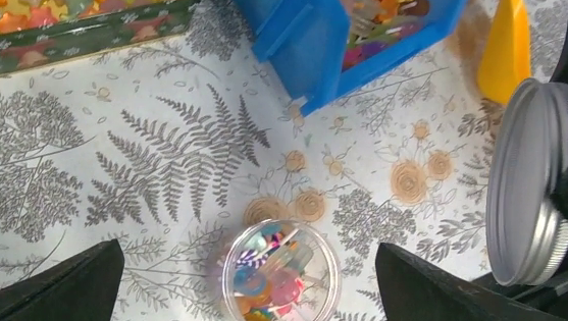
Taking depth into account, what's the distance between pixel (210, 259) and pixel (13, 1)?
233 millimeters or so.

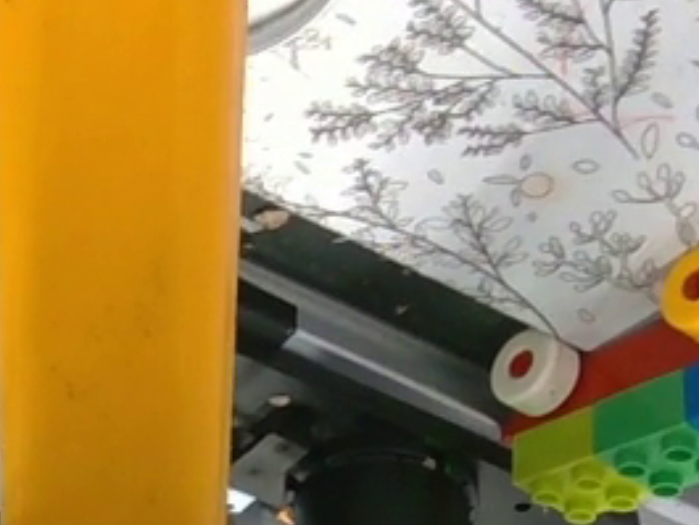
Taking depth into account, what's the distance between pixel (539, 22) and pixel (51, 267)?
226 millimeters or so.

